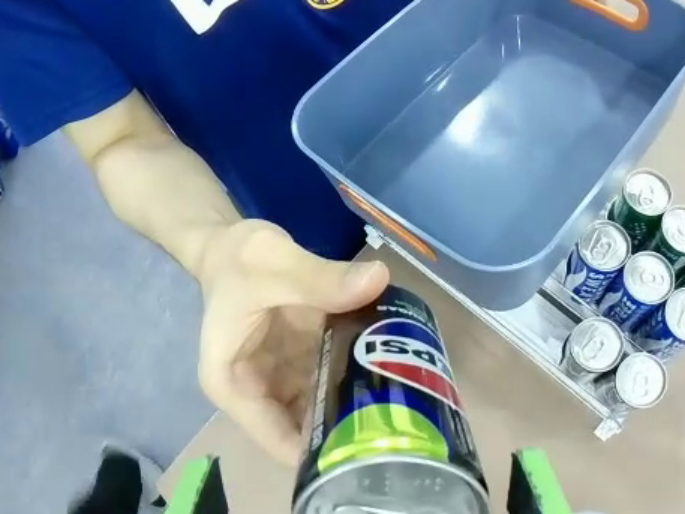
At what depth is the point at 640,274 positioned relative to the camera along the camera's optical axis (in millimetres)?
451

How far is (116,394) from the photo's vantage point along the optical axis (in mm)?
1727

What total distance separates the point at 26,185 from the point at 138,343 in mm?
1089

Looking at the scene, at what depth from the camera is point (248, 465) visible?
637 millimetres

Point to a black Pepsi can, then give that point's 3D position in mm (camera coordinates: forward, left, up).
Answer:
[387,426], at (118, -10, -38)

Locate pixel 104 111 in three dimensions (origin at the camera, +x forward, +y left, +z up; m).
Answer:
(0.419, 0.202, 0.125)

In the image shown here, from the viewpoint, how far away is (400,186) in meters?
0.425

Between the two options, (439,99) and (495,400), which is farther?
(495,400)

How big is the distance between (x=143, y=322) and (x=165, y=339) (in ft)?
0.383

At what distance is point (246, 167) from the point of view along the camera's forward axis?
0.540 m

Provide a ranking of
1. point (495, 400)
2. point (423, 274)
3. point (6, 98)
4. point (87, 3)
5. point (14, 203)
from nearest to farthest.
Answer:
point (87, 3)
point (6, 98)
point (495, 400)
point (423, 274)
point (14, 203)

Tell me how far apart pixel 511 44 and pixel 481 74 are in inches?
1.82

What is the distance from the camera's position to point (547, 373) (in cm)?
58.0

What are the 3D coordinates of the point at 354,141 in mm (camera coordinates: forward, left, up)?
(431, -9, 93)

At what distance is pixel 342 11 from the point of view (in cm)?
48.9

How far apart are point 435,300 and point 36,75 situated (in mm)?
492

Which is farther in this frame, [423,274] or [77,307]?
[77,307]

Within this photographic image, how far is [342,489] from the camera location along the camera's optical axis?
108 millimetres
